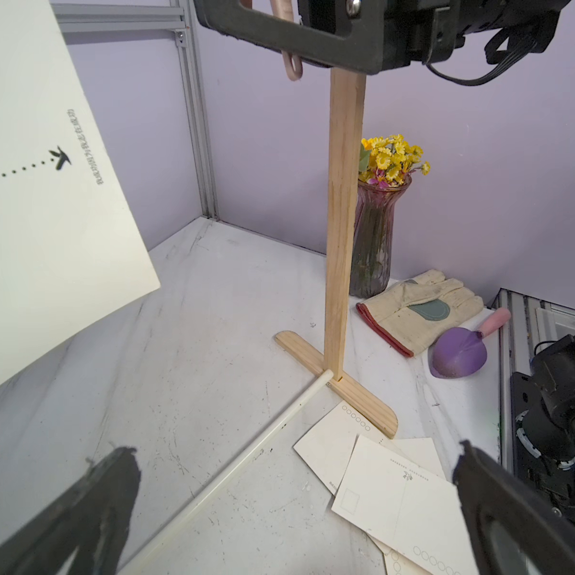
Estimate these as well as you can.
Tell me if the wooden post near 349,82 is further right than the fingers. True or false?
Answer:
true
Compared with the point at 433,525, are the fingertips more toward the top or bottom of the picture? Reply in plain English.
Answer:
The fingertips are closer to the top edge than the point at 433,525.
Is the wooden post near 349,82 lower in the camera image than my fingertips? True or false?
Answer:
False.
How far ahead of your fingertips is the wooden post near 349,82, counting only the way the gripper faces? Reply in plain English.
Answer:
The forward distance from the fingertips along the tool axis to the wooden post near 349,82 is 0.236 m.
